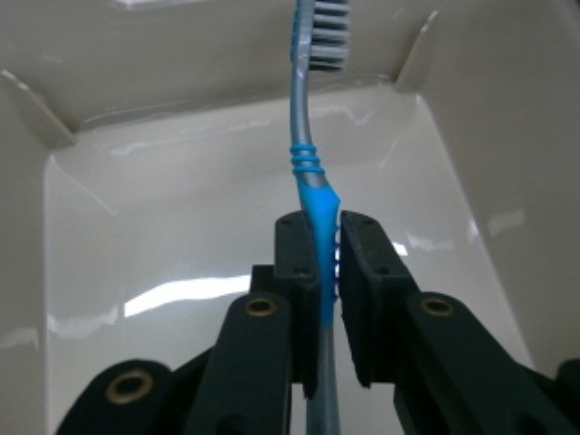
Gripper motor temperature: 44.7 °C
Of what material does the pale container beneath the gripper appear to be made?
Smooth, glossy plastic
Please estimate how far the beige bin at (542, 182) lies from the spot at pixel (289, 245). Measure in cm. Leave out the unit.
9.4
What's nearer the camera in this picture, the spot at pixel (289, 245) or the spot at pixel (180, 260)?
spot at pixel (289, 245)
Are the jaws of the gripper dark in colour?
Yes, they are dark.
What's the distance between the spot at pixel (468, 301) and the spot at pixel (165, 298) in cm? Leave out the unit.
11.6
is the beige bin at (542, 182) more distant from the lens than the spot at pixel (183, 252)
no
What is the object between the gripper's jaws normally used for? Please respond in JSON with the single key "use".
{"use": "brushing teeth"}
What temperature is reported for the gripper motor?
44.7 °C
